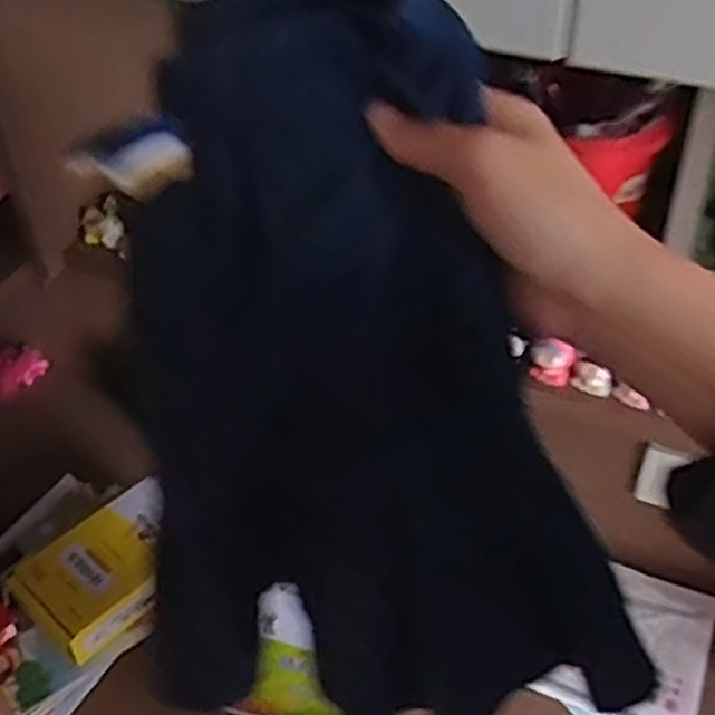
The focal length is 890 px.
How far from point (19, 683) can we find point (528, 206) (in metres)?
0.88

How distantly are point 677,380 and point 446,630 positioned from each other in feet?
0.49

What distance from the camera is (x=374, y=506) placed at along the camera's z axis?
0.39 metres

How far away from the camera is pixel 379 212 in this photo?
0.36 metres

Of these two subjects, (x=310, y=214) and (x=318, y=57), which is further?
(x=310, y=214)

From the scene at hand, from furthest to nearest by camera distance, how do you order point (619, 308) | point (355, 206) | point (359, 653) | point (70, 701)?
point (70, 701), point (359, 653), point (355, 206), point (619, 308)

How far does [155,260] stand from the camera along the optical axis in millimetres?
375

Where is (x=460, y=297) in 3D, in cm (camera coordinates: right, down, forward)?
(4.2, -2.5, 36.6)

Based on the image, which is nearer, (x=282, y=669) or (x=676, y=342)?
(x=676, y=342)

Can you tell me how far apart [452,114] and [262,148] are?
7.4cm

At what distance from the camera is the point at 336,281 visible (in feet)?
1.22

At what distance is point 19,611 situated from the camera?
1.01m

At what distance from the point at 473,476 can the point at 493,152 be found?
14.0 cm

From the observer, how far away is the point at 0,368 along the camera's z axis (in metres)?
1.36

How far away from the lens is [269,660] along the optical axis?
0.42m

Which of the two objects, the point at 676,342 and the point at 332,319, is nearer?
the point at 676,342

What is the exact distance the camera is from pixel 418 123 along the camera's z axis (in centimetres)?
33.6

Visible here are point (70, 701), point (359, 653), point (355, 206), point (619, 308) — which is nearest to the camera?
point (619, 308)

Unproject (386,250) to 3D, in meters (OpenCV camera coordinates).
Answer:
(0.012, -0.043, 0.364)

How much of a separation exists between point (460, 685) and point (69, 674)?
72.4 centimetres

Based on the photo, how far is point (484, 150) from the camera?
1.051 feet

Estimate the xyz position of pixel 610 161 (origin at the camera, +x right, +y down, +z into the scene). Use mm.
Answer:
(195, -151, 691)

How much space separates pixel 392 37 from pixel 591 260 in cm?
10.5
